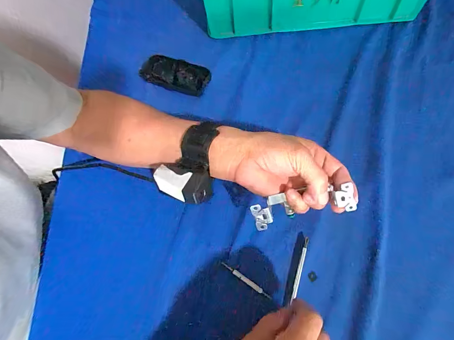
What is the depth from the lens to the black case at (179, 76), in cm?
44.6
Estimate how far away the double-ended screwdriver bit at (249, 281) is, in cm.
31.3
